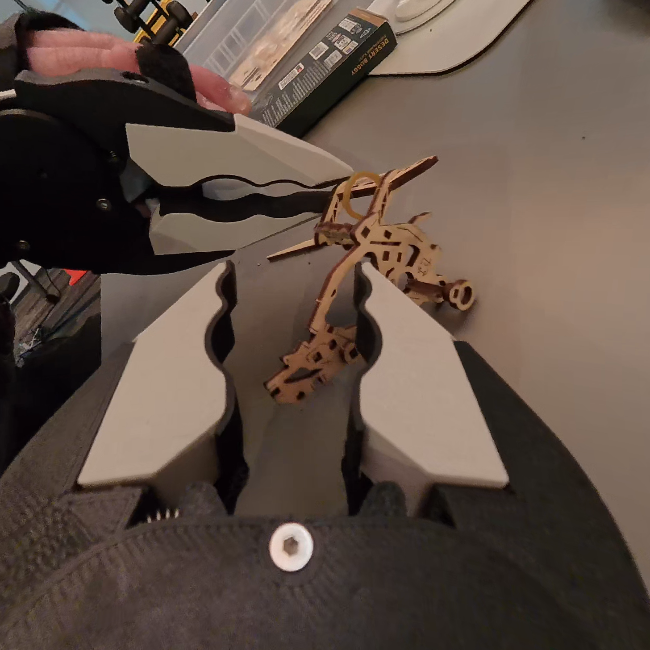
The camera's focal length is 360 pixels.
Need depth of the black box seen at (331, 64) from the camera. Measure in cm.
Somewhere near 30.7 centimetres.
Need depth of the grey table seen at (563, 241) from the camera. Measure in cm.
Somewhere near 15.4 centimetres.
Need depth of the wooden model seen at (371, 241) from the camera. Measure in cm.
Somewhere near 13.8 centimetres.
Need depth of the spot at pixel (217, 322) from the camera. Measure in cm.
Somewhere near 9.7 centimetres.
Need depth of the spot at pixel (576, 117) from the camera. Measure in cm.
Somewhere near 17.7 centimetres.
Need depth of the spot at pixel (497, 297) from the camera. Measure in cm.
Somewhere near 15.9 centimetres.
